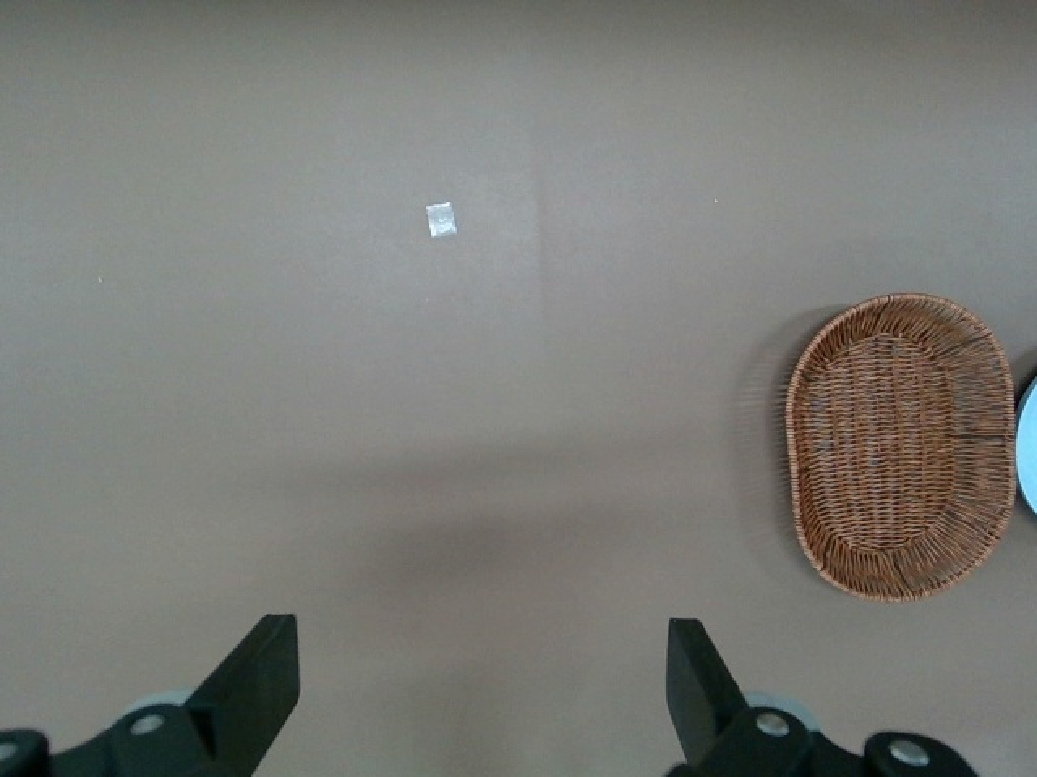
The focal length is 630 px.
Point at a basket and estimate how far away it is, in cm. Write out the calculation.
Position in the image: (898, 405)
Edge pixels: (897, 295), (903, 599)
Size in the image = sqrt((903 - 897)**2 + (599 - 295)**2) = 304 px
Real size ~ 29.2 cm
Depth = focal length * real size / size in the image = 630 * 29.2 / 304 = 60.5 cm
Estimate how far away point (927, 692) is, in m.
0.657
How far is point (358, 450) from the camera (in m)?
0.606
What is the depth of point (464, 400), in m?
0.605
